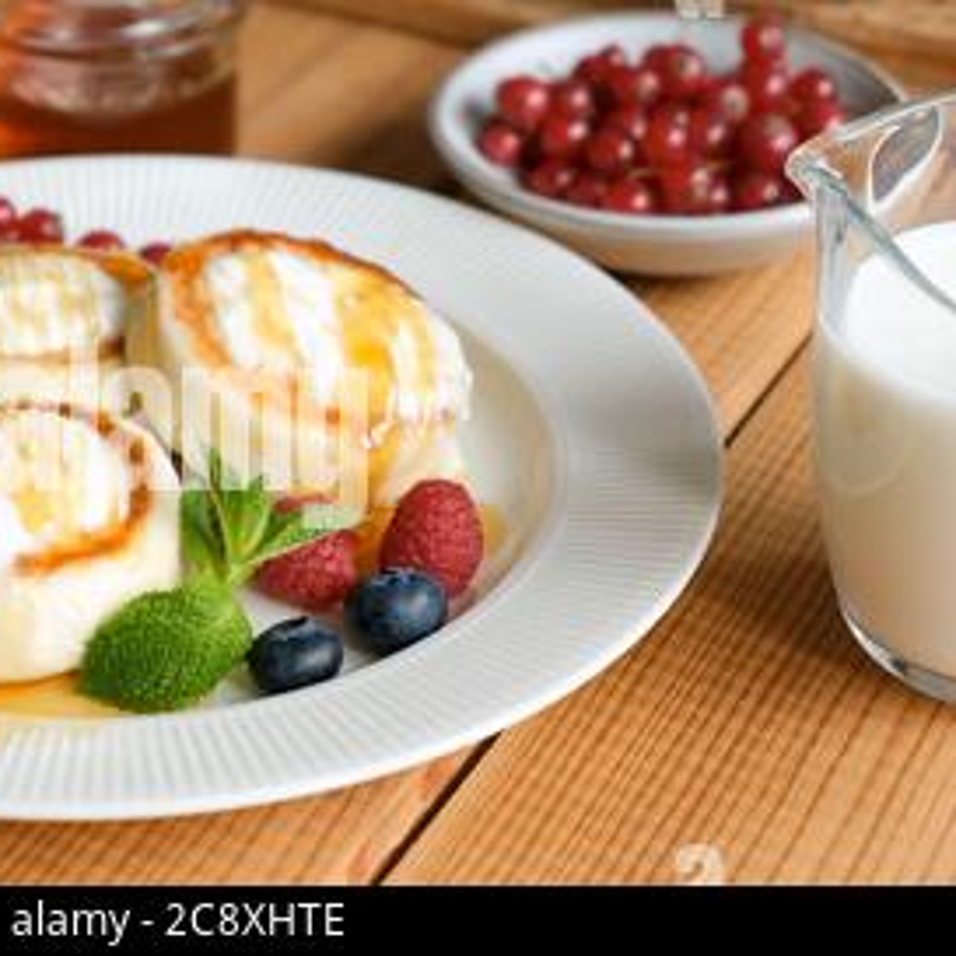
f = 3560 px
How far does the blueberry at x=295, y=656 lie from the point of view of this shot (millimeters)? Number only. 734
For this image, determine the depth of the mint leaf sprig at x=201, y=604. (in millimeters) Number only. 735
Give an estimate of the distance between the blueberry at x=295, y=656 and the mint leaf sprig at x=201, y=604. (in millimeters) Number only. 22
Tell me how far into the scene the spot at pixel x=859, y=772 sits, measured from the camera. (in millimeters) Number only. 723
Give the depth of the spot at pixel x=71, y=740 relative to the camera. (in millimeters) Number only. 706
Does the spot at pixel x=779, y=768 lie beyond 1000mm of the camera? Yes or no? No.
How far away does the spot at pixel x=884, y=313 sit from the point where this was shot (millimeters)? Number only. 724
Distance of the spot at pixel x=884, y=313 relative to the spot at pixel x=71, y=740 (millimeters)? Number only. 186
